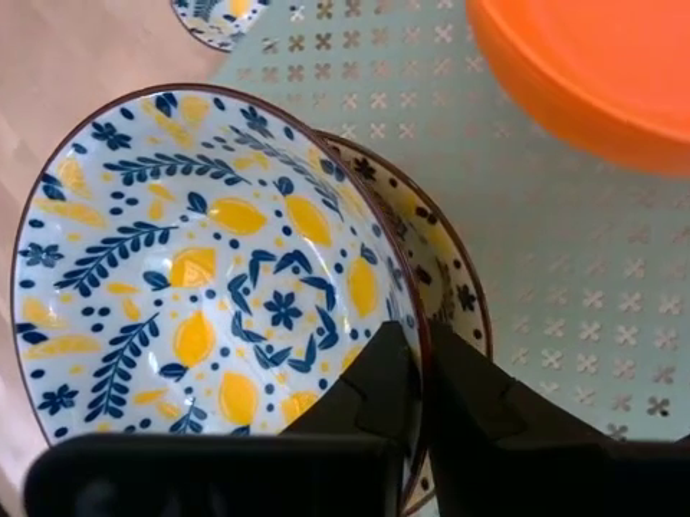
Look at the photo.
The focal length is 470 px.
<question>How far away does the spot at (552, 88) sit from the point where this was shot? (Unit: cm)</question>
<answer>Estimated at 8.6 centimeters.</answer>
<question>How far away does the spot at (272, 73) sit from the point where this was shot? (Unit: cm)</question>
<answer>Estimated at 18.9 centimeters.</answer>
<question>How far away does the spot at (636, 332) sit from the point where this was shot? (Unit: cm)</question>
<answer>Estimated at 15.3 centimeters.</answer>
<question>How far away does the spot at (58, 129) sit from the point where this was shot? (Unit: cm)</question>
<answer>Estimated at 40.7 centimeters.</answer>
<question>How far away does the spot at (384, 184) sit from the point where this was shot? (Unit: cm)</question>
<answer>Estimated at 12.3 centimeters.</answer>
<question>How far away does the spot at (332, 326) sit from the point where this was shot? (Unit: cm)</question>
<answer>Estimated at 13.9 centimeters.</answer>
